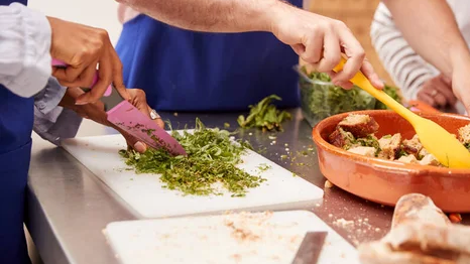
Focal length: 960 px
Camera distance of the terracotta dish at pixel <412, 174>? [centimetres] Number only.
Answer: 121.9
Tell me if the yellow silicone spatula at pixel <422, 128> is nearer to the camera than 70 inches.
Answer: yes
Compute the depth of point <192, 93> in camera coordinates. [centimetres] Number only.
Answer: 176.8
